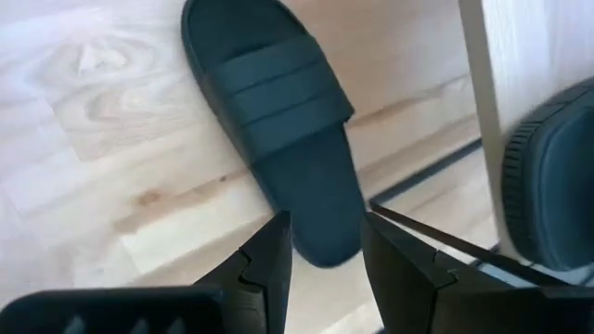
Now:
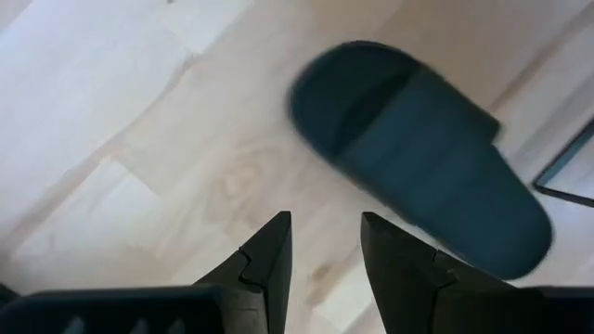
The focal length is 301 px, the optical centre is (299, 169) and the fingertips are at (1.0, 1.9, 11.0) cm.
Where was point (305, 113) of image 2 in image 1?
[194, 31]
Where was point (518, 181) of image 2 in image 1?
[353, 171]
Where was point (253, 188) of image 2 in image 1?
[113, 76]
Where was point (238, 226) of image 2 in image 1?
[73, 107]
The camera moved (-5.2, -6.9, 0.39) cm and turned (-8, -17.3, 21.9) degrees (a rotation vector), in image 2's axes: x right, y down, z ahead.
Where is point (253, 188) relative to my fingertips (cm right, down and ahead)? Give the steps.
Same point in image 1: (113, 76)
Lens distortion: small
With the camera's turn undone = (113, 76) rotated by (8, 17.3, -21.9) degrees = (190, 99)
Disparity in y = 99 - 188 = -89 px
Pixels from centre = 99 - 169 = -70 px
Depth = (focal length × move down - pixels from centre × move ahead) / disparity = (301 × (-6.9) - (-70) × 0.39) / (-89) = (-2076.9 - (-27.3)) / (-89) = -2049.6 / (-89) = 23.0 cm
Right of the camera = (x - centre x) × depth / focal length = (253 - 299) × 23.0 / 301 = -3.5 cm
Down from the camera = (y - centre y) × depth / focal length = (188 - 169) × 23.0 / 301 = 1.5 cm
Offset = (right, down, depth) - fingertips = (-3.5, 1.5, 23.0) - (1.0, 1.9, 11.0) = (-4.5, -0.4, 12.0) cm
If I closed now, would that point be between the fingertips? no
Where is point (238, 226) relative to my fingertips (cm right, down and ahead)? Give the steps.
Same point in image 1: (73, 107)
Lens distortion: small
With the camera's turn undone = (73, 107) rotated by (8, 17.3, -21.9) degrees = (175, 138)
Disparity in y = 138 - 226 = -88 px
Pixels from centre = 138 - 169 = -31 px
Depth = (focal length × move down - pixels from centre × move ahead) / disparity = (301 × (-6.9) - (-31) × 0.39) / (-88) = (-2076.9 - (-12.09)) / (-88) = -2064.81 / (-88) = 23.5 cm
Right of the camera = (x - centre x) × depth / focal length = (238 - 299) × 23.5 / 301 = -4.8 cm
Down from the camera = (y - centre y) × depth / focal length = (226 - 169) × 23.5 / 301 = 4.5 cm
Offset = (right, down, depth) - fingertips = (-4.8, 4.5, 23.5) - (1.0, 1.9, 11.0) = (-5.8, 2.6, 12.5) cm
If I closed now, would that point be between the fingertips? no
